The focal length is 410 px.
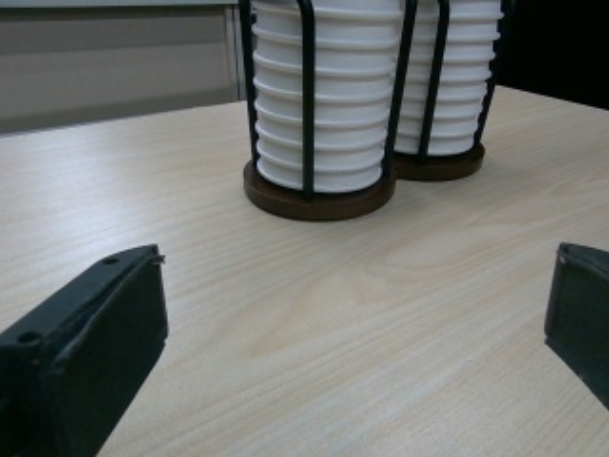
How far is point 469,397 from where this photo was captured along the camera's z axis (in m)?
0.147

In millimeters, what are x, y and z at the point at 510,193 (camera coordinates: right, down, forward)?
(148, -25, 289)

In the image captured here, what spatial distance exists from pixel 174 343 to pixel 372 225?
13.3cm

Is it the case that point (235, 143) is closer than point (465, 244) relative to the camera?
No

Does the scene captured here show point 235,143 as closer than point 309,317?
No

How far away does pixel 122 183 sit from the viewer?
0.297 meters

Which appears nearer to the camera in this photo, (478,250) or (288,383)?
(288,383)

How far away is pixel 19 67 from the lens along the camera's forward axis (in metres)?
1.298

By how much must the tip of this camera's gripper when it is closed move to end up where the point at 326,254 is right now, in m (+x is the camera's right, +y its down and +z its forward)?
(-0.003, 0.006, 0.111)

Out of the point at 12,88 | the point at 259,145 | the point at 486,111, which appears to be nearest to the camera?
the point at 259,145

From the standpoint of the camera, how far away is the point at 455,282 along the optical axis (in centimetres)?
20.3

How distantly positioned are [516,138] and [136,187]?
34.6 centimetres

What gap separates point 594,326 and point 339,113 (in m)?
0.181

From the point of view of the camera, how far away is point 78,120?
1.449 metres

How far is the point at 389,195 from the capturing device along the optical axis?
27.3 cm

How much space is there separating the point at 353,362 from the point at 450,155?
0.201 m

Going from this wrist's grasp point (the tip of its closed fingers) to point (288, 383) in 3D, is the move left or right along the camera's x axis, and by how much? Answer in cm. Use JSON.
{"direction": "left", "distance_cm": 2.1}

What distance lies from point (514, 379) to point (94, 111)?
1.605 meters

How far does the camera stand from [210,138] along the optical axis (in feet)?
1.247

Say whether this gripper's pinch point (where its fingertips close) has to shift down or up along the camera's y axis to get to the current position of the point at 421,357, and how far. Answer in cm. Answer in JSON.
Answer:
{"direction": "down", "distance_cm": 4.4}

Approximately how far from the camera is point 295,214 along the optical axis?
0.253 m

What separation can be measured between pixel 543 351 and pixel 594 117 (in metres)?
0.418

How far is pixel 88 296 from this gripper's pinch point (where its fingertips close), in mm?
66

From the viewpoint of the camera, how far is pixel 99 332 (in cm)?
6.9

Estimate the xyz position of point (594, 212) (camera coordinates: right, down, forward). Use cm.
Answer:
(19.5, -1.1, 26.6)

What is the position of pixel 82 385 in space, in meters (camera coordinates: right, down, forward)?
(-0.034, 0.024, 0.065)

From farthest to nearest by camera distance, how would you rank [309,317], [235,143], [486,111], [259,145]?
[235,143] → [486,111] → [259,145] → [309,317]
